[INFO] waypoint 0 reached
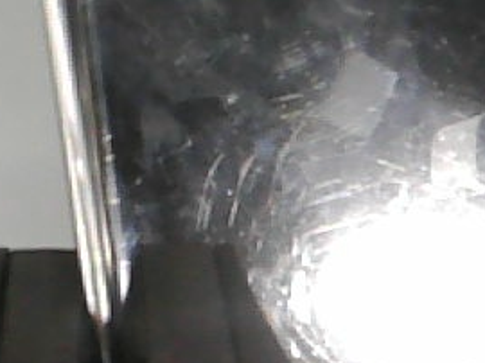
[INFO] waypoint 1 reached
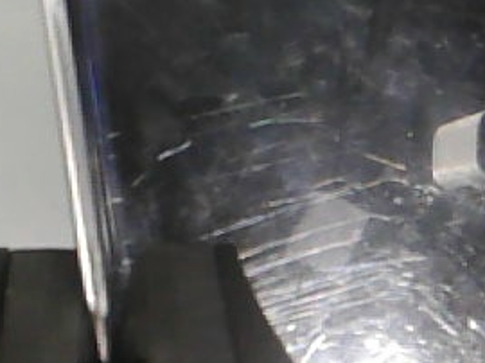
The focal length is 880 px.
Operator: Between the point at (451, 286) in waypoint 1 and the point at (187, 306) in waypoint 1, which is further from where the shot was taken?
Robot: The point at (451, 286) in waypoint 1
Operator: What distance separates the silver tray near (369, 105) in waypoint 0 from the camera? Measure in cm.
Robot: 20.1 cm
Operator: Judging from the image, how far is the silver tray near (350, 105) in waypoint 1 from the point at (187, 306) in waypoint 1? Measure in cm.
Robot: 11.6 cm
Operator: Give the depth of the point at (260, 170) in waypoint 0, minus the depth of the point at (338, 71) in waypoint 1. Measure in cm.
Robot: -2.8 cm
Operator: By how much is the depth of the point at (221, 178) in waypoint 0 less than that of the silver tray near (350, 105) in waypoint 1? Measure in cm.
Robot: 3.0 cm
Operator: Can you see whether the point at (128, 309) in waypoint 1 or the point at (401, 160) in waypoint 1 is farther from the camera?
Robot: The point at (401, 160) in waypoint 1
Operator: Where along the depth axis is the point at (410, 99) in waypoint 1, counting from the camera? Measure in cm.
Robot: 22.2 cm
